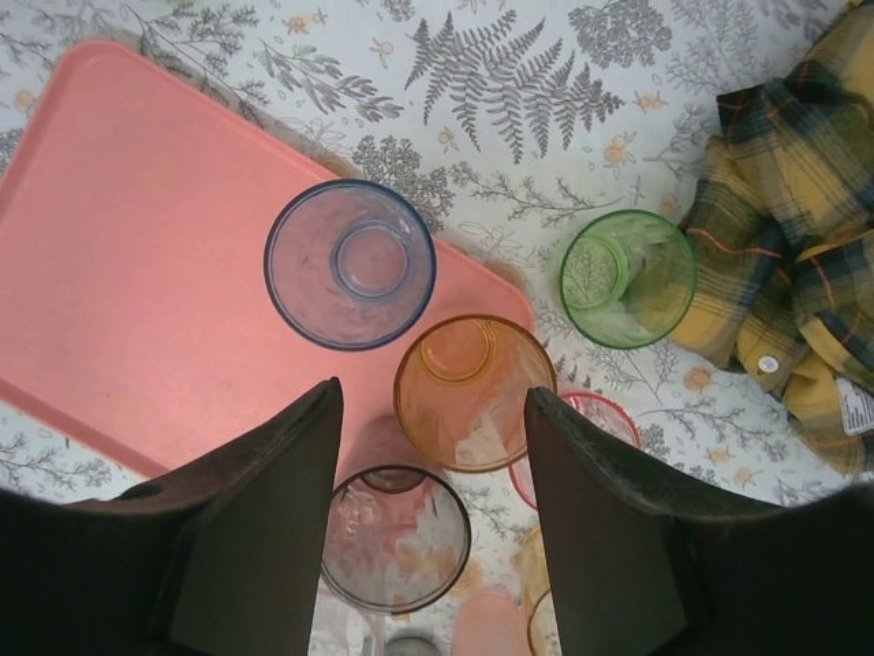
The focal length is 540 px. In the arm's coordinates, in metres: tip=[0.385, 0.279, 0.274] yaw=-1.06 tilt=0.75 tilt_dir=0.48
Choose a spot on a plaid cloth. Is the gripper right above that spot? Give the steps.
Plaid cloth: at (779, 224)
Spot straight below the gripper: (430, 337)
Offset right in the picture ≈ 0.228 m
Offset up in the picture ≈ 0.064 m
Picture right, in the arm's axes = (cos(yaw), sin(yaw)) = (cos(-1.06), sin(-1.06)) = (0.489, -0.872)
Picture up, in the arm's axes = (-sin(yaw), cos(yaw)) = (0.872, 0.489)
Move = offset right · picture right + offset up · picture up = 0.228 · (0.489, -0.872) + 0.064 · (0.872, 0.489) = (0.167, -0.168) m
Target = tip + move = (0.385, 0.279) + (0.167, -0.168) = (0.552, 0.111) m
Distance to move = √(0.167² + (-0.168)²) = 0.237 m
Lined up (within 0.02 m)? 0.237 ≥ 0.02, so no
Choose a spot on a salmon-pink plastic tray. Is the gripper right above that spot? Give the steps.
Salmon-pink plastic tray: at (146, 345)
Spot straight below the gripper: (430, 337)
Offset right in the picture ≈ -0.212 m
Offset up in the picture ≈ -0.026 m
Picture right, in the arm's axes = (cos(yaw), sin(yaw)) = (cos(-1.06), sin(-1.06)) = (0.489, -0.872)
Picture up, in the arm's axes = (-sin(yaw), cos(yaw)) = (0.872, 0.489)
Move = offset right · picture right + offset up · picture up = -0.212 · (0.489, -0.872) + (-0.026) · (0.872, 0.489) = (-0.126, 0.172) m
Target = tip + move = (0.385, 0.279) + (-0.126, 0.172) = (0.259, 0.451) m
Distance to move = √((-0.126)² + 0.172²) = 0.213 m
Lined up (within 0.02 m)? 0.213 ≥ 0.02, so no
